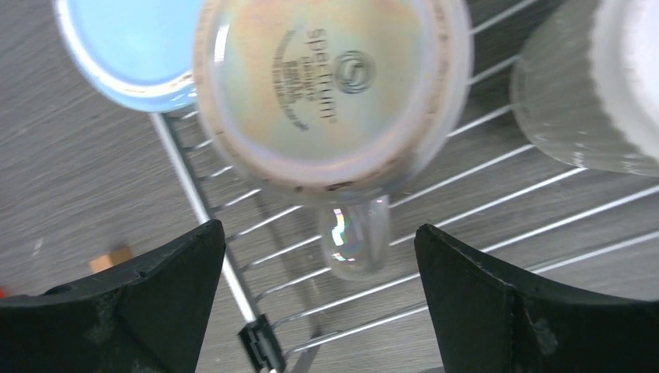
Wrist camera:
The distance from the camera to the point at (301, 253) is 28.1 cm.
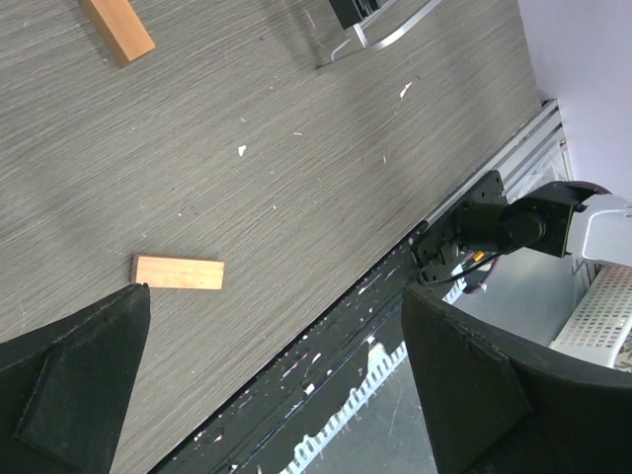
The distance from the camera to the point at (120, 348) is 11.7 cm.
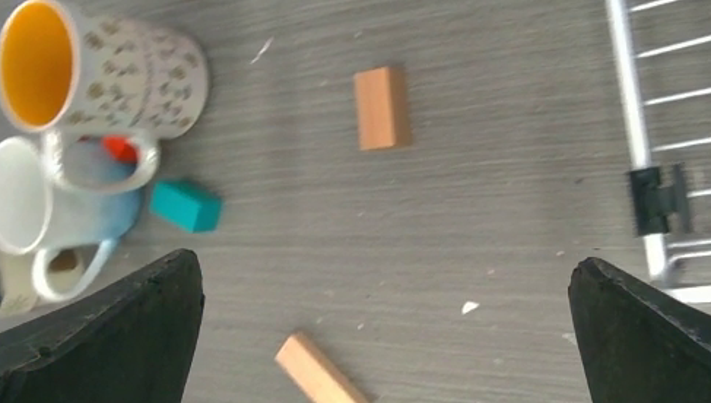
The distance from the camera to the point at (244, 383) is 49.7 cm.
